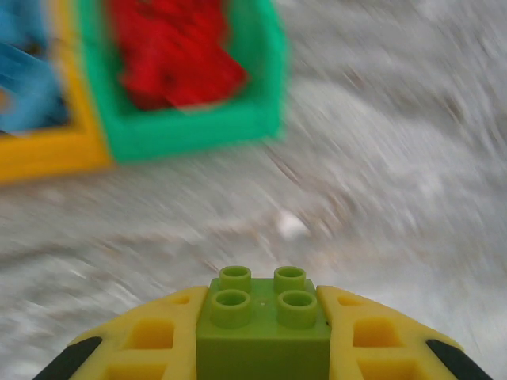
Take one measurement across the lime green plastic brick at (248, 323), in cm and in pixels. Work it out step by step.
True size ≈ 2.9 cm
Opposite edges: (198, 323), (326, 323)
Size in the image = 326 - 198 = 128 px
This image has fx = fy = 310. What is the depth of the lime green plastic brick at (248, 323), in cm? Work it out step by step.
Depth = focal length * true size / size in the image = 310 * 2.9 / 128 = 7.0 cm
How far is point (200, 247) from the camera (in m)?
0.233
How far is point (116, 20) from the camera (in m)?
0.232
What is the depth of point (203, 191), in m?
0.243
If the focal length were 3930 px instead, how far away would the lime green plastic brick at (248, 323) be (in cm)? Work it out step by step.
Depth = focal length * true size / size in the image = 3930 * 2.9 / 128 = 89.0 cm
